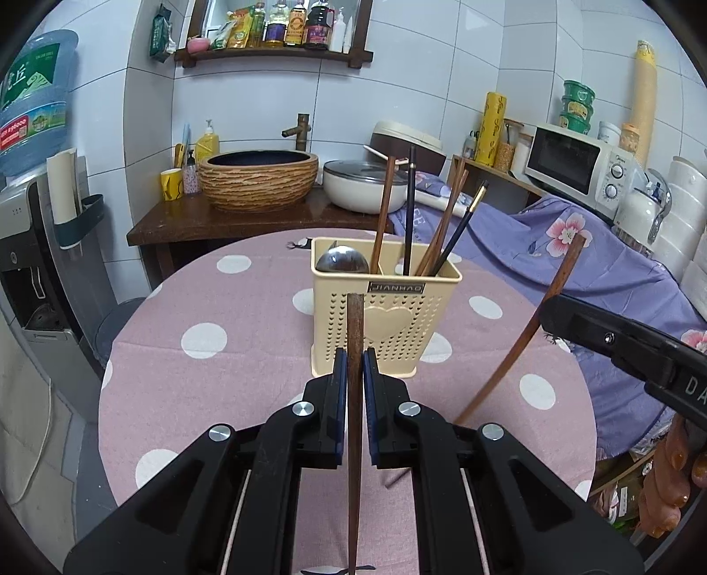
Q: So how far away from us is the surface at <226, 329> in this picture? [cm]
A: 35.8 cm.
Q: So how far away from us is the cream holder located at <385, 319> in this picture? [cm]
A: 26.3 cm.
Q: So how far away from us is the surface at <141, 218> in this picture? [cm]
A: 65.1 cm.
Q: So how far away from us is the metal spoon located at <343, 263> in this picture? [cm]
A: 23.2 cm.
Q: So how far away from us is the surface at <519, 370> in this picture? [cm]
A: 35.1 cm.
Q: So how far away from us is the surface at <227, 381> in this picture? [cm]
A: 28.8 cm.
